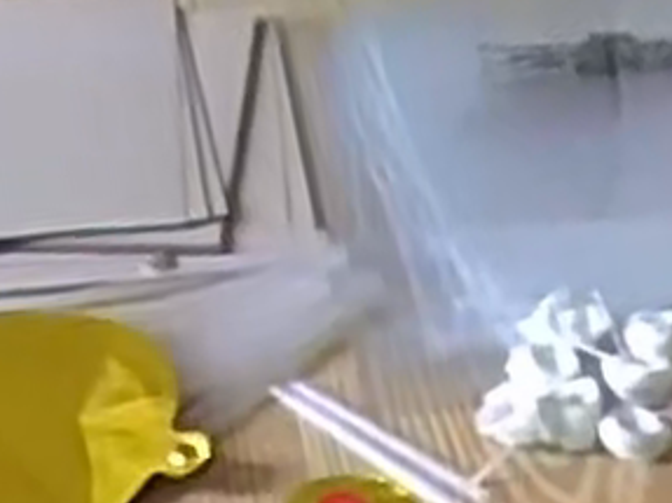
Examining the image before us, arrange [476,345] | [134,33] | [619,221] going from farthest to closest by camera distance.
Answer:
1. [134,33]
2. [619,221]
3. [476,345]

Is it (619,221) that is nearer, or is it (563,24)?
(619,221)

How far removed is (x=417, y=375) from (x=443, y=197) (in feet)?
0.333

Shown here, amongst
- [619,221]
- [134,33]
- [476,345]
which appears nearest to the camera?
[476,345]

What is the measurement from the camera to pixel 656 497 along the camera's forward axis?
501mm

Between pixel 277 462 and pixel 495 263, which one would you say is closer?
pixel 277 462

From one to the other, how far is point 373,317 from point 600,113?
0.163 meters

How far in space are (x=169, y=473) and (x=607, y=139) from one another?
0.253 meters

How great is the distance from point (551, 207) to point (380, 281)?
0.265 ft

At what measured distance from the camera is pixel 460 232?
2.009 feet

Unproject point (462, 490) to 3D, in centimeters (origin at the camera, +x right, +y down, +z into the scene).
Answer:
(3.8, 7.2, 50.4)

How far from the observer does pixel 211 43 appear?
0.716 meters

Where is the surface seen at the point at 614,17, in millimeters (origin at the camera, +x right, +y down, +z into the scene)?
(122, -103, 738)

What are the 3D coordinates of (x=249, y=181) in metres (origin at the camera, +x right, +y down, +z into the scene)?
(-0.033, -0.027, 0.639)

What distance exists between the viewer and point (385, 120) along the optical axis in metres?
0.675

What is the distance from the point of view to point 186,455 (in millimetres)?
504

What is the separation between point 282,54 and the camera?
0.712 meters

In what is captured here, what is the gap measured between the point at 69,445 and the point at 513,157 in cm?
22.6

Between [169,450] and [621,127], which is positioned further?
[621,127]

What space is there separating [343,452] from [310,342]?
5.2 centimetres

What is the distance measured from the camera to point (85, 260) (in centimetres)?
60.0

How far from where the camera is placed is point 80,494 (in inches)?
19.84

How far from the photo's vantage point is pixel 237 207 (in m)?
0.624
